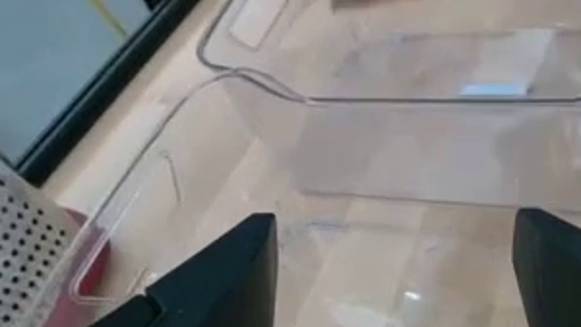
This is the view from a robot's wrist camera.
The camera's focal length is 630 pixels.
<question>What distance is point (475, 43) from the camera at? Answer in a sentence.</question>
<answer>The range from the camera to point (475, 43) is 43.0 cm.</answer>
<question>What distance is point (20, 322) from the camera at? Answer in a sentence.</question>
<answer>The range from the camera to point (20, 322) is 34.7 cm.</answer>
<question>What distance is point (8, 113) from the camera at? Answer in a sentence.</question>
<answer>The range from the camera to point (8, 113) is 257.2 cm.</answer>
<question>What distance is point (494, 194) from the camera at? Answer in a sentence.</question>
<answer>The range from the camera to point (494, 194) is 33.0 cm.</answer>
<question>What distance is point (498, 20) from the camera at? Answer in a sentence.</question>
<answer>The range from the camera to point (498, 20) is 43.5 cm.</answer>
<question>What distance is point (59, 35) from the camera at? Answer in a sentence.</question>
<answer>The range from the camera to point (59, 35) is 289.9 cm.</answer>
